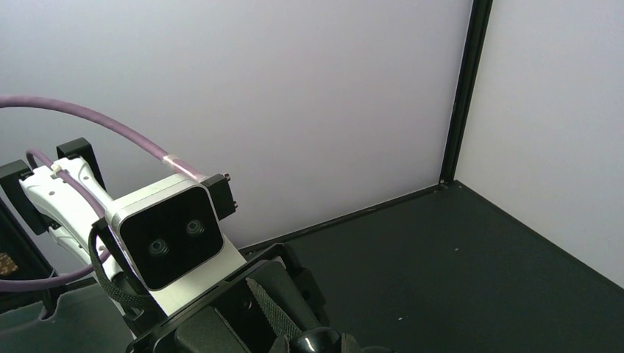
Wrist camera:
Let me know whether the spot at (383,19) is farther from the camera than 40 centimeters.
Yes.
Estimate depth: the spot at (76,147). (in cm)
37.6 centimeters.
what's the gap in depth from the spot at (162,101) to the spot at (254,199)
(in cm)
18.5 centimeters.
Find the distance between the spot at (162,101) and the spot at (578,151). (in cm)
78.8 centimeters.
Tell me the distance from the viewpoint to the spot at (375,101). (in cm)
74.1 centimeters.
